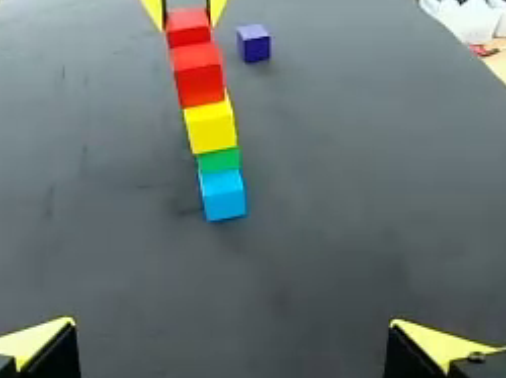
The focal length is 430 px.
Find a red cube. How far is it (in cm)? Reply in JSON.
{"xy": [199, 65], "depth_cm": 25.9}
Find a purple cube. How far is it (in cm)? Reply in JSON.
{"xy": [254, 39], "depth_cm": 44.8}
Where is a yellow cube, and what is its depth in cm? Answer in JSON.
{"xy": [213, 132], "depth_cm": 27.7}
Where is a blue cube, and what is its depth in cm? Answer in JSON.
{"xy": [221, 186], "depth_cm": 30.8}
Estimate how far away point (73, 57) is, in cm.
51.7
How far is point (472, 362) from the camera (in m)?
0.071
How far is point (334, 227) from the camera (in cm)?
31.1
